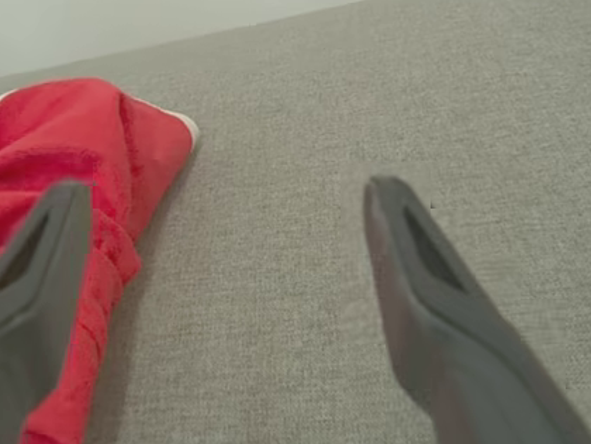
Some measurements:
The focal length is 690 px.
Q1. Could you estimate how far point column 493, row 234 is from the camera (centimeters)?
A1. Roughly 23.5 centimetres from the viewpoint.

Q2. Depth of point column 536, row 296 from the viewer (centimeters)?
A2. Approximately 21.3 centimetres.

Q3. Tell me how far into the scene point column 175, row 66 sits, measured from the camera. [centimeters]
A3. Depth: 41.0 centimetres.

